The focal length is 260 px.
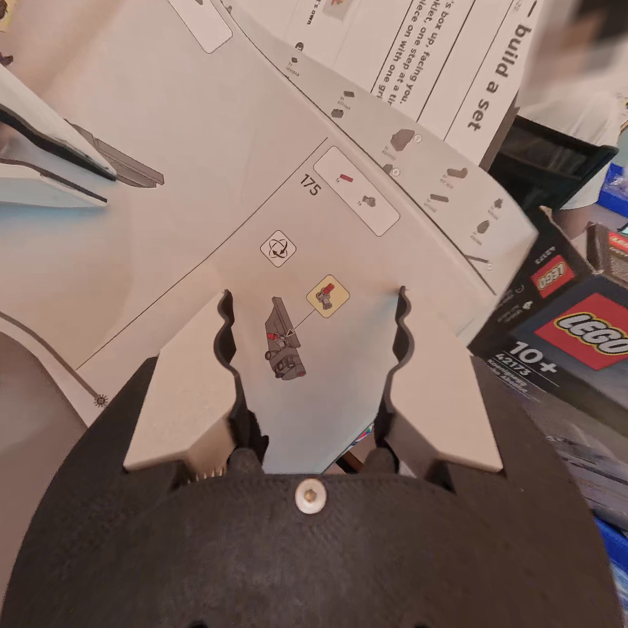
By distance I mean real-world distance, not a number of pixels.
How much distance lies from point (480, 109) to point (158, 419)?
0.197m

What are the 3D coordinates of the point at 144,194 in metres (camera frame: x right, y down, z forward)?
(-0.088, -0.062, 0.137)

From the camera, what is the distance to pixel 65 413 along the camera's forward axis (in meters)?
0.265

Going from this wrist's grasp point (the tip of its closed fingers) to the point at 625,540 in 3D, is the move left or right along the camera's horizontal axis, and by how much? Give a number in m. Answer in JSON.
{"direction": "right", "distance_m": 0.246}

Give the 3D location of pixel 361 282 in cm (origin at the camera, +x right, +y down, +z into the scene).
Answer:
(2.6, -1.8, 14.6)

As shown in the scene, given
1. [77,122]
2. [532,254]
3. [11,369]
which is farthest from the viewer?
[11,369]

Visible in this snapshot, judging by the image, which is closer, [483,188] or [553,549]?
[553,549]

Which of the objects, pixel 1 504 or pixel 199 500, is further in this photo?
pixel 1 504

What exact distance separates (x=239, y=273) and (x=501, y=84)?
168mm

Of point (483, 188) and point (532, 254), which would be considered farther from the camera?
point (532, 254)

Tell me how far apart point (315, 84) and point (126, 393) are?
16.6cm

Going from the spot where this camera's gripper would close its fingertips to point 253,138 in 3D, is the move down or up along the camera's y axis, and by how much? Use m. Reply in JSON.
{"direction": "up", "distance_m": 0.078}

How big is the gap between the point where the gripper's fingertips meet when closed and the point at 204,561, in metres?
0.125

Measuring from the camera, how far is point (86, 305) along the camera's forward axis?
0.136 meters

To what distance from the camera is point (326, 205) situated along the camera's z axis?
0.143 meters

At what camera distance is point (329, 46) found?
0.141 meters

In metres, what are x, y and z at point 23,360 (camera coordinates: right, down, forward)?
(-0.315, 0.051, 0.286)

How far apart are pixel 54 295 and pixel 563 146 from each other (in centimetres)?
90.7

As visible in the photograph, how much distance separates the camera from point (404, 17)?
5.38 inches

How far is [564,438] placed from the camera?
19.9 centimetres

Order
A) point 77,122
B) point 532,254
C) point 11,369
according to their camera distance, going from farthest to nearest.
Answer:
point 11,369, point 532,254, point 77,122

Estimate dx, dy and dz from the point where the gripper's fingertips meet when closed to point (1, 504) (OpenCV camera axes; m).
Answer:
(-0.259, 0.173, 0.065)

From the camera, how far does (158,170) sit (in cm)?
13.8

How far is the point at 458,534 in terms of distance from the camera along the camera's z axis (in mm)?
45

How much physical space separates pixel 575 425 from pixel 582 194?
0.802 meters

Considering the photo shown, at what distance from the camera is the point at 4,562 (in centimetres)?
20.0

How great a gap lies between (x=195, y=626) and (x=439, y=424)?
5.9 cm
